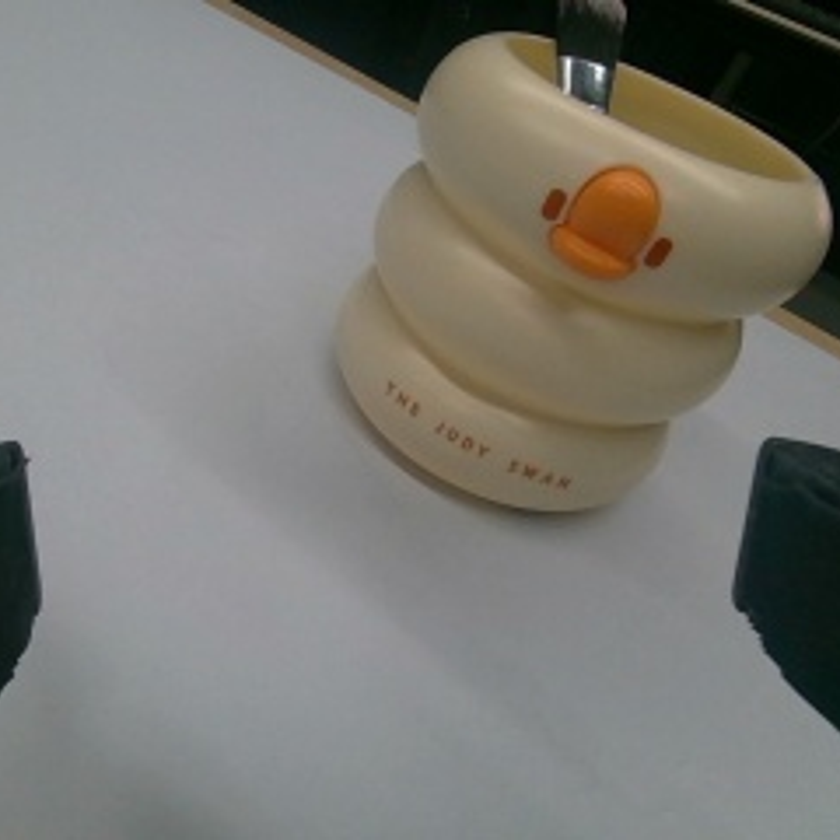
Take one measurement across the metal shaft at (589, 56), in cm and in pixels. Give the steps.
Physical size ≈ 1.6 cm
Edge pixels: (558, 56), (617, 56)
Apparent size = 617 - 558 = 59 px
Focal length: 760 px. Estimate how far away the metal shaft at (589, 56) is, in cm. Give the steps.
Distance from the camera = focal length · physical size / apparent size = 760 · 1.6 / 59 = 20.6 cm
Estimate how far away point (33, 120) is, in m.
0.293
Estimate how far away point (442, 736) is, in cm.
15.3
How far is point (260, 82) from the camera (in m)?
0.409
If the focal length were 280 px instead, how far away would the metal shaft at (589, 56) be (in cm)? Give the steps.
Distance from the camera = focal length · physical size / apparent size = 280 · 1.6 / 59 = 7.6 cm
